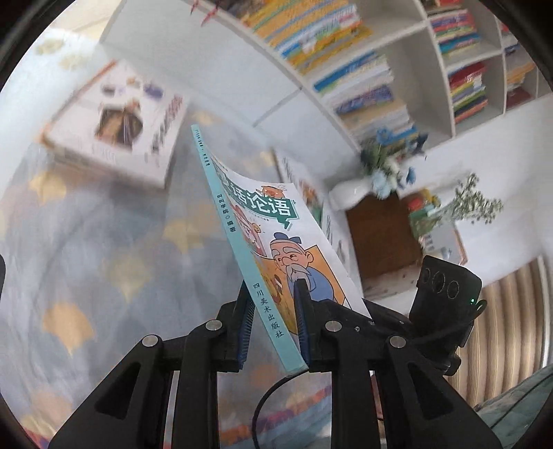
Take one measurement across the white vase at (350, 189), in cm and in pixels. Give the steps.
Real span ≈ 9.1 cm
Edges: (348, 180), (354, 206)
Apparent span = √((354 - 348)² + (206 - 180)²) = 27 px
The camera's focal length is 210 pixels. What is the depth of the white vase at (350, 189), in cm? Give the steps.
Distance = focal length × real span / apparent span = 210 × 9.1 / 27 = 70.8 cm
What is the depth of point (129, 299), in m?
0.175
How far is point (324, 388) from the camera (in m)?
0.343
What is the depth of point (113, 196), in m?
0.196
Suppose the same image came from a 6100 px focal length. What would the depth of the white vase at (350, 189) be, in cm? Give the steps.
Distance = focal length × real span / apparent span = 6100 × 9.1 / 27 = 2055.9 cm
